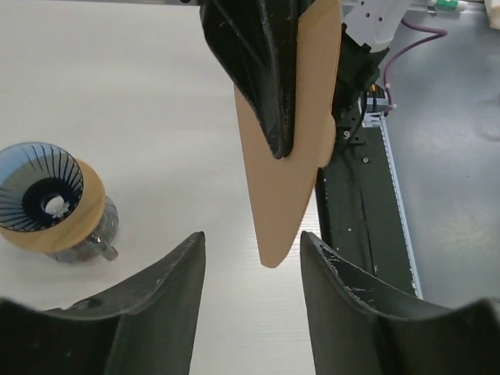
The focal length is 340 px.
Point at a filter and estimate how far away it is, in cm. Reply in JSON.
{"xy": [30, 185], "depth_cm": 39.1}
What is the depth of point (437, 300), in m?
0.501
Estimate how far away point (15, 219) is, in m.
0.350
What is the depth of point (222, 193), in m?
0.536
